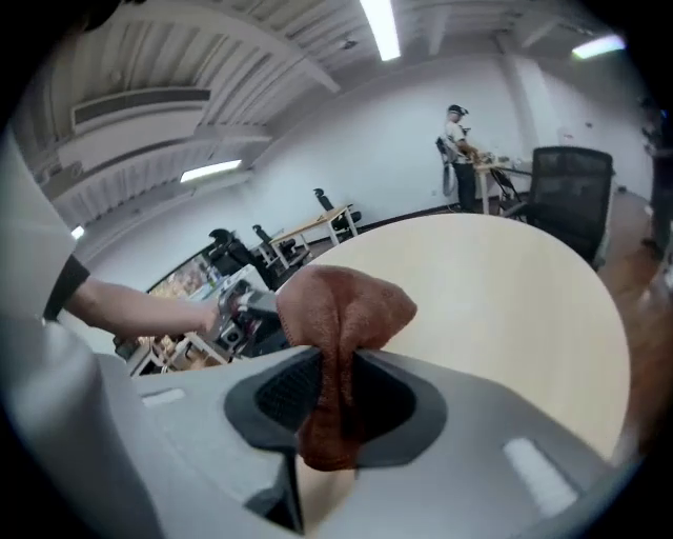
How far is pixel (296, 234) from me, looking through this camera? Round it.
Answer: 2.2m.
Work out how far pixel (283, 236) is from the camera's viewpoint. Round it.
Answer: 2.3m.
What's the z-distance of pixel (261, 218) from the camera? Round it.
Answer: 4.3m.
